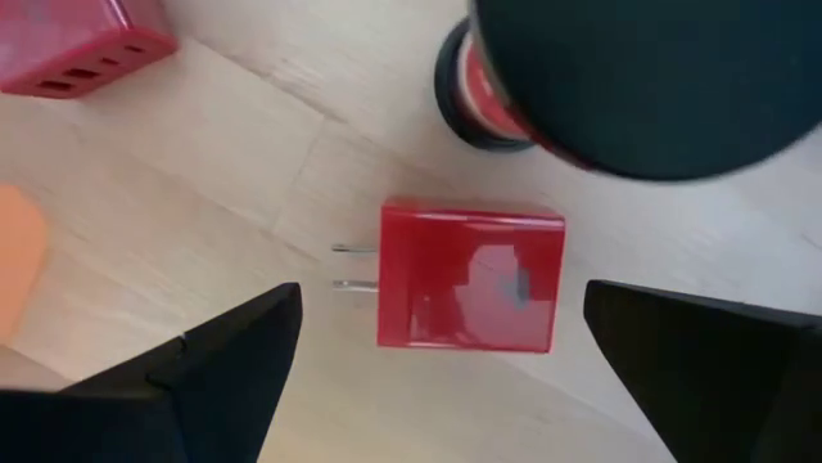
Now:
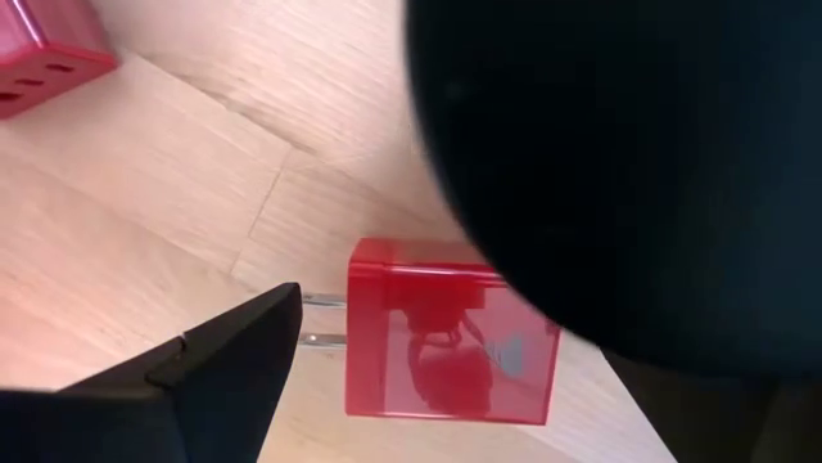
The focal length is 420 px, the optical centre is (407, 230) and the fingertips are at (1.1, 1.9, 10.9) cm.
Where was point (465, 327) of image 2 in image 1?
[477, 266]
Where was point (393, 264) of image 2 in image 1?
[420, 211]
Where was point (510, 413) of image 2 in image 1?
[518, 341]
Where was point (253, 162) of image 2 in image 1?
[292, 132]
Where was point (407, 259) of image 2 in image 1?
[431, 208]
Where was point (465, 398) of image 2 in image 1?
[478, 328]
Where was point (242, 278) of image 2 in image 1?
[282, 236]
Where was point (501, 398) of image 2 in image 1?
[509, 327]
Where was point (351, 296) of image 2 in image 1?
[383, 241]
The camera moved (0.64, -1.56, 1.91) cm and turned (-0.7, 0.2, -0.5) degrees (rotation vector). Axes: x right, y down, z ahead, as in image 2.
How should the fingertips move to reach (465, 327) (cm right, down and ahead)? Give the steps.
In image 1: (477, 266)
Lens distortion: small
Corrected for the turn = (477, 266) rotated by (0.7, -0.2, 0.5) degrees = (475, 261)
Parallax in y = 261 - 327 = -66 px
Pixels from centre = 261 - 230 = 31 px
Depth = (focal length · move down - pixels from centre · move ahead) / parallax = (420 · (-1.56) - 31 · 1.91) / (-66) = (-655.2 - 59.21) / (-66) = -714.41 / (-66) = 10.8 cm
Right of the camera = (x - centre x) · depth / focal length = (465 - 407) · 10.8 / 420 = 1.5 cm
Down from the camera = (y - centre y) · depth / focal length = (327 - 230) · 10.8 / 420 = 2.5 cm
Offset = (right, down, depth) - fingertips = (1.5, 2.5, 10.8) - (1.1, 1.9, 10.9) = (0.4, 0.6, -0.1) cm
Would closing now pinch that exact spot? yes
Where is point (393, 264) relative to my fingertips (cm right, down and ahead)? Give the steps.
In image 1: (420, 211)
Lens distortion: small
Corrected for the turn = (420, 211) rotated by (0.7, -0.2, 0.5) degrees = (419, 206)
Parallax in y = 206 - 264 = -58 px
Pixels from centre = 206 - 230 = -24 px
Depth = (focal length · move down - pixels from centre · move ahead) / parallax = (420 · (-1.56) - (-24) · 1.91) / (-58) = (-655.2 - (-45.84)) / (-58) = -609.36 / (-58) = 10.5 cm
Right of the camera = (x - centre x) · depth / focal length = (393 - 407) · 10.5 / 420 = -0.3 cm
Down from the camera = (y - centre y) · depth / focal length = (264 - 230) · 10.5 / 420 = 0.8 cm
Offset = (right, down, depth) - fingertips = (-0.3, 0.8, 10.5) - (1.1, 1.9, 10.9) = (-1.4, -1.1, -0.4) cm
Would closing now pinch that exact spot? maybe
